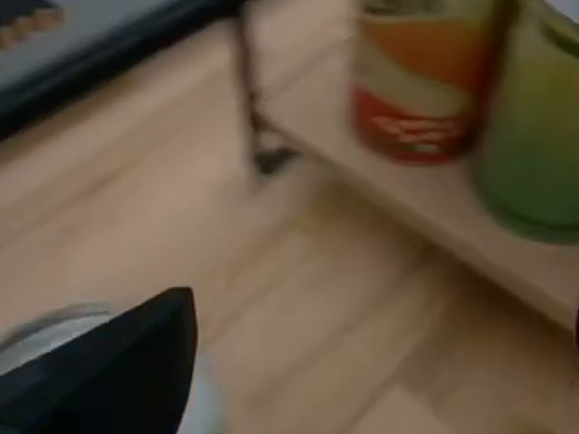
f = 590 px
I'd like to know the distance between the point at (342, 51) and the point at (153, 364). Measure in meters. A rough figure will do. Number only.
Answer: 0.26
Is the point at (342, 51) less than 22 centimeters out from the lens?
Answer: No
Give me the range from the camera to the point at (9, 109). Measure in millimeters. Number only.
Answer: 340
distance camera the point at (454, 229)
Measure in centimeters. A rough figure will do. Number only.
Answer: 24
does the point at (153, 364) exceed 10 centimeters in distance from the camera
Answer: No
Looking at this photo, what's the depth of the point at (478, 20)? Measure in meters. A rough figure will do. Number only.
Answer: 0.20
